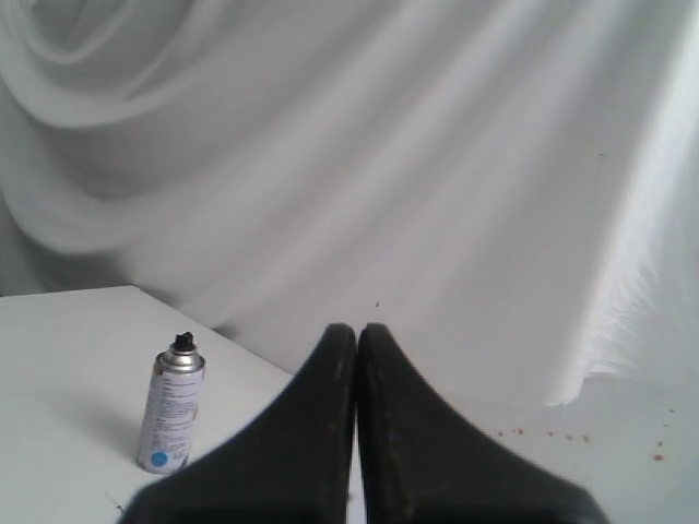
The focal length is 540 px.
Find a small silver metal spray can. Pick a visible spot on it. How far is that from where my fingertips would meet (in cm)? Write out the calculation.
Where the fingertips would meet: at (355, 392), depth ≈ 12.0 cm
Small silver metal spray can: at (178, 368), depth ≈ 61.0 cm
Ahead = object depth - fingertip depth = 61.0 - 12.0 = 49.0 cm
Right of the fingertips ≈ -19.3 cm
Down from the fingertips ≈ 11.0 cm
Straight-line distance = sqrt(ahead^2 + right^2 + down^2) = sqrt(49.0^2 + (-19.3)^2 + 11.0^2) = 53.8 cm
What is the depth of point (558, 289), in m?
0.664
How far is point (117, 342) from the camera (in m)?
0.947
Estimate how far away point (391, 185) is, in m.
0.814
